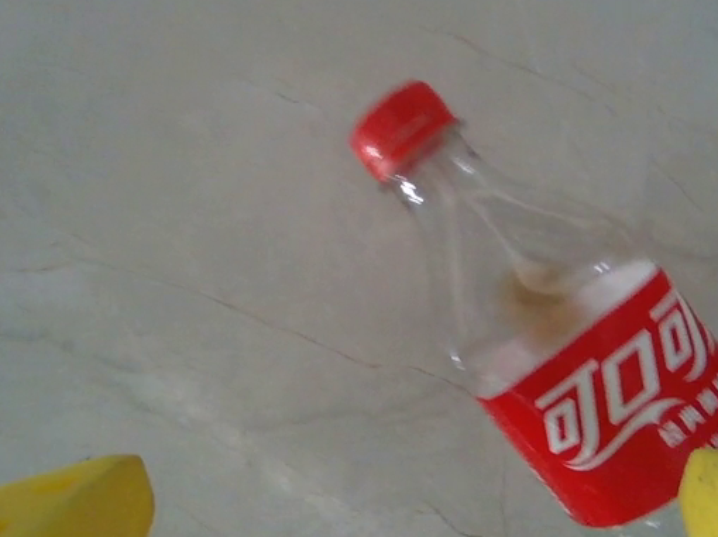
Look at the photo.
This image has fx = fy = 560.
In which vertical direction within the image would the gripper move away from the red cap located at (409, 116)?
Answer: down
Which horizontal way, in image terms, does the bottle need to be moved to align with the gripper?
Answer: left
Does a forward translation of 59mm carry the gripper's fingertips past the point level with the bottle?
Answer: yes
